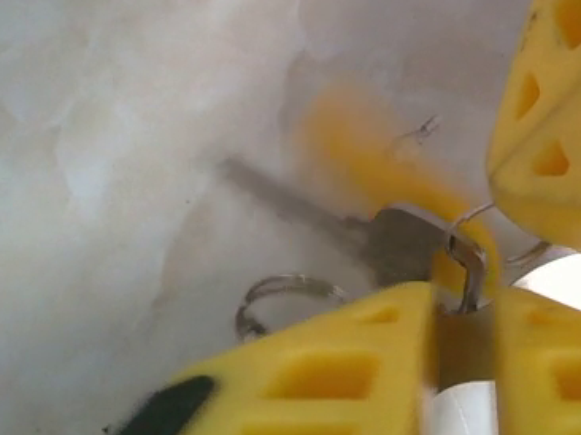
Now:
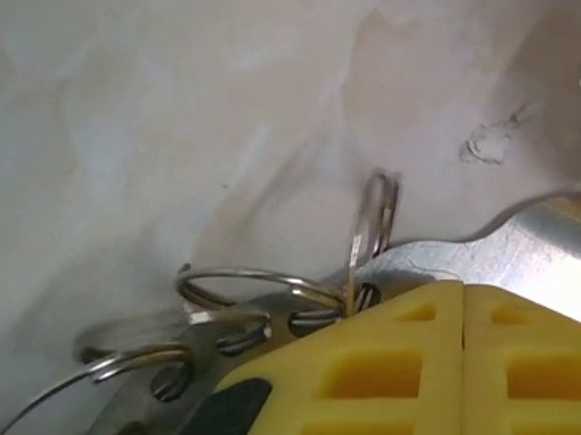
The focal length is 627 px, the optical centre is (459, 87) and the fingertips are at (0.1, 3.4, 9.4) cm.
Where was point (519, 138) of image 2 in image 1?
[430, 145]
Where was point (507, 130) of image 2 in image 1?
[419, 139]
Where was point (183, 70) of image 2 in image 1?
[149, 113]
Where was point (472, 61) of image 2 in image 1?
[387, 83]
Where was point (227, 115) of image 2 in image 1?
[187, 145]
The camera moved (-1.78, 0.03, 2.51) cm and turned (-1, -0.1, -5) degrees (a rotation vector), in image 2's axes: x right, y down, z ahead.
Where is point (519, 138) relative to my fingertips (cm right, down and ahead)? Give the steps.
In image 1: (430, 145)
Lens distortion: small
Without the rotation = (430, 145) rotated by (1, 0.1, 5) degrees = (427, 131)
Disparity in x = 427 − 519 = -92 px
Pixels from centre = 427 − 459 = -32 px
Depth = (focal length × move right − pixels from centre × move ahead) ÷ disparity = (627 × (-1.78) − (-32) × 2.51) ÷ (-92) = (-1116.06 − (-80.32)) ÷ (-92) = -1035.74 ÷ (-92) = 11.3 cm
Right of the camera = (x − centre x) × depth ÷ focal length = (519 − 459) × 11.3 ÷ 627 = 1.1 cm
Down from the camera = (y − centre y) × depth ÷ focal length = (138 − 87) × 11.3 ÷ 627 = 0.9 cm
From the fingertips = (right, down, depth) − fingertips = (1.1, 0.9, 11.3) − (0.1, 3.4, 9.4) = (1.0, -2.5, 1.9) cm
Would closing now pinch that exact spot? no
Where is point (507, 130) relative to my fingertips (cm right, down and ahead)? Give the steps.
In image 1: (419, 139)
Lens distortion: small
Without the rotation = (419, 139) rotated by (1, 0.1, 5) degrees = (416, 124)
Disparity in x = 416 − 507 = -91 px
Pixels from centre = 416 − 459 = -43 px
Depth = (focal length × move right − pixels from centre × move ahead) ÷ disparity = (627 × (-1.78) − (-43) × 2.51) ÷ (-91) = (-1116.06 − (-107.93)) ÷ (-91) = -1008.13 ÷ (-91) = 11.1 cm
Right of the camera = (x − centre x) × depth ÷ focal length = (507 − 459) × 11.1 ÷ 627 = 0.8 cm
Down from the camera = (y − centre y) × depth ÷ focal length = (130 − 87) × 11.1 ÷ 627 = 0.8 cm
From the fingertips = (right, down, depth) − fingertips = (0.8, 0.8, 11.1) − (0.1, 3.4, 9.4) = (0.7, -2.6, 1.7) cm
Would closing now pinch that exact spot? no
